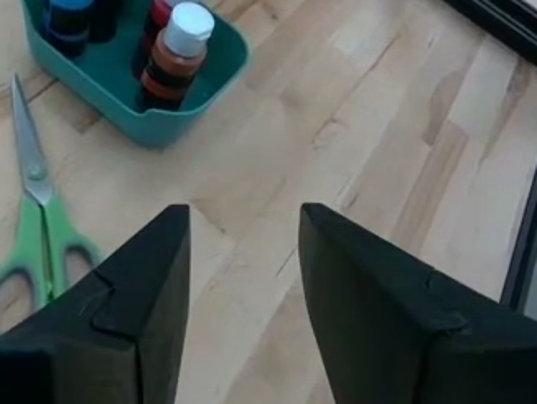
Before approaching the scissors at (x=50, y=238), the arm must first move 10 centimetres left and 12 centimetres down.
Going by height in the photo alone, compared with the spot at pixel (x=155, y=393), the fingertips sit higher.
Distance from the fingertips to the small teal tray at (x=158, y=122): 24 centimetres.
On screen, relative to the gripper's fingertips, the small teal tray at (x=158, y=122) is higher.
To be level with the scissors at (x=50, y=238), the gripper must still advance 18 centimetres.
